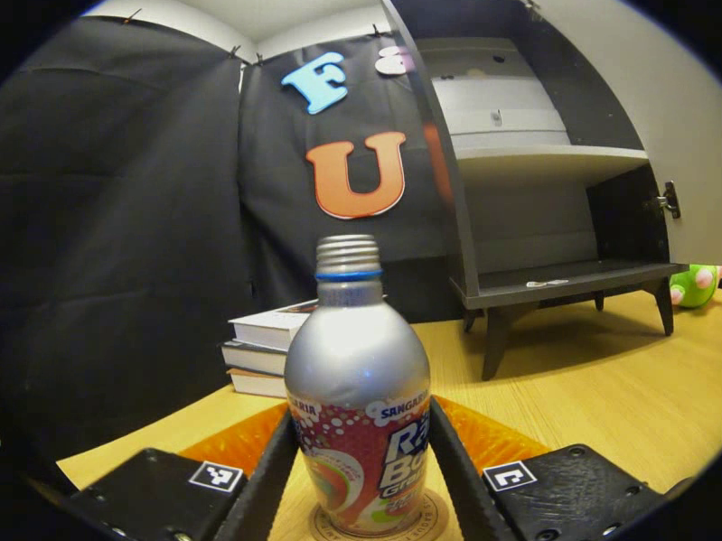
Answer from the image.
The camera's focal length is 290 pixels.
<question>Tell me the distance from the viewpoint to the surface at 407,111. I need it in millimetres. Number only.</question>
<answer>791</answer>
<question>How far away from the viewer does the surface at 484,462 sit? I need it in millimetres. Number only.</question>
<answer>76</answer>
<question>Checking: how far is the surface at 276,393 from my camera right now? I need it in millimetres. Number only.</question>
<answer>393</answer>
<question>How far does the surface at 326,487 lie from the point of view of this shot? I need it in millimetres. Number only.</question>
<answer>98</answer>
<question>Depth of the surface at 270,290 minus depth of the surface at 550,246? I need it in millimetres. Number only.</question>
<answer>389</answer>
